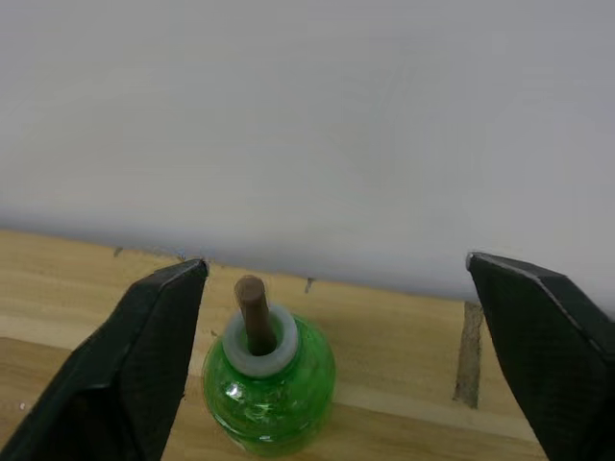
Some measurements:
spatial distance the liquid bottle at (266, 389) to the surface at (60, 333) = 4.6 inches
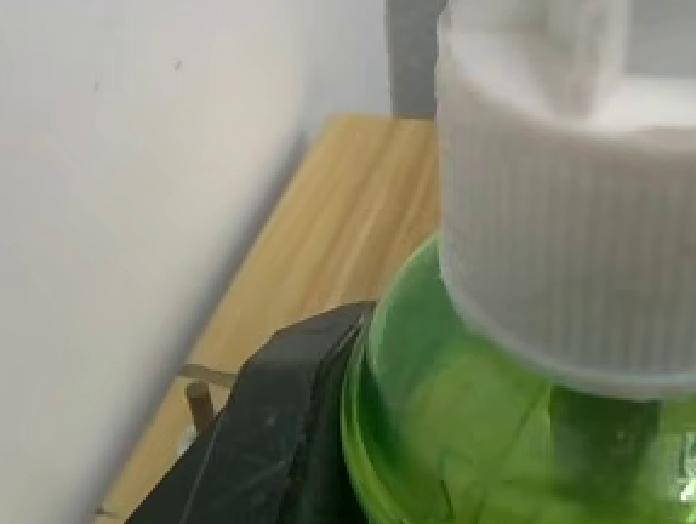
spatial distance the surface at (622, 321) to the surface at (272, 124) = 20.2 inches
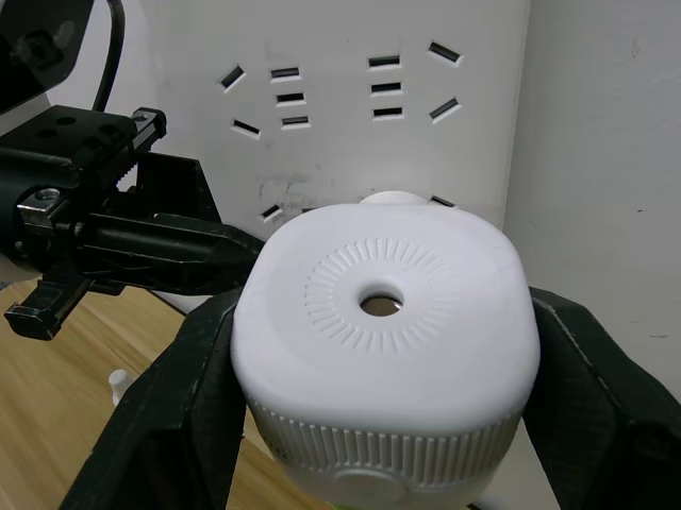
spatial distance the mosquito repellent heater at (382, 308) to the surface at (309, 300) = 0.6 inches
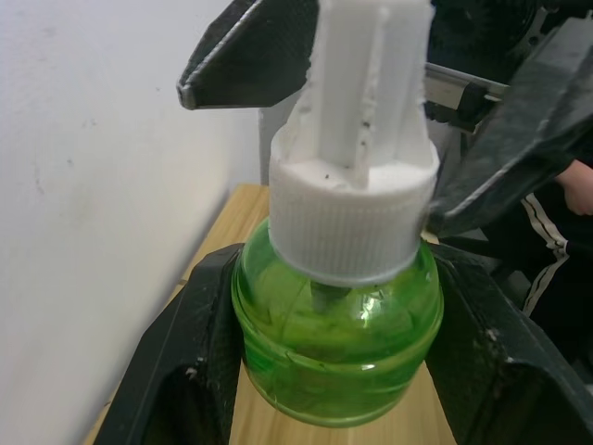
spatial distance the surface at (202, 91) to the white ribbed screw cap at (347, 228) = 1.6 inches
